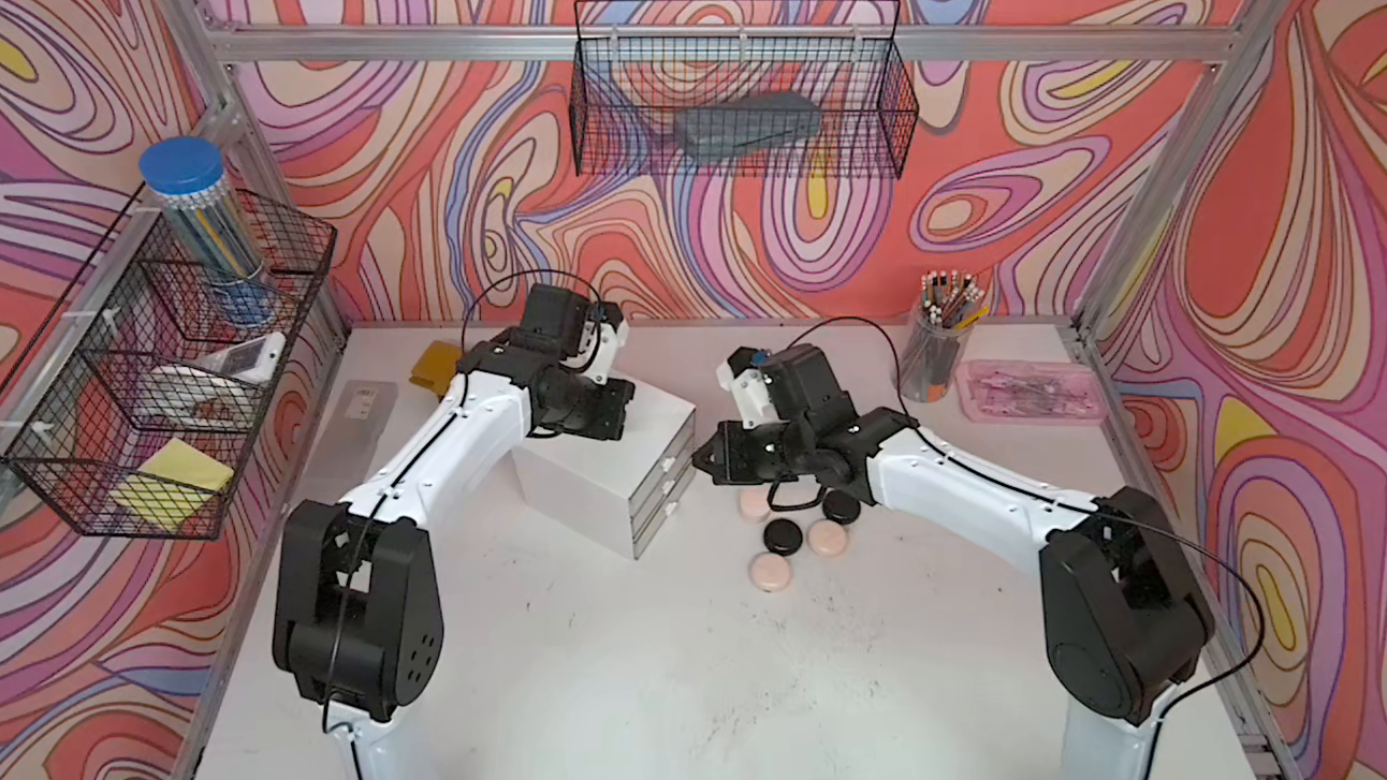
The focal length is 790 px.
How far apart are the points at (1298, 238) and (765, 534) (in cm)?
66.7
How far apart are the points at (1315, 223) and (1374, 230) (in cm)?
7.4
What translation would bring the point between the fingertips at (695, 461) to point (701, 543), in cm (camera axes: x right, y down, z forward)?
1.0, 10.8, 7.1
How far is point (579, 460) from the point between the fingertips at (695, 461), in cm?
13.3
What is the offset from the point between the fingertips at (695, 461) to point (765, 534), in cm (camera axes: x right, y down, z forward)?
9.0, 9.7, 7.2
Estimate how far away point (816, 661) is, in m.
0.891
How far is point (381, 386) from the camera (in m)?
1.117
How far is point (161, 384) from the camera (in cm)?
71.7
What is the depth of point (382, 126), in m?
1.008
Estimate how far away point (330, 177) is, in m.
1.062
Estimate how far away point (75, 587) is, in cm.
73.3
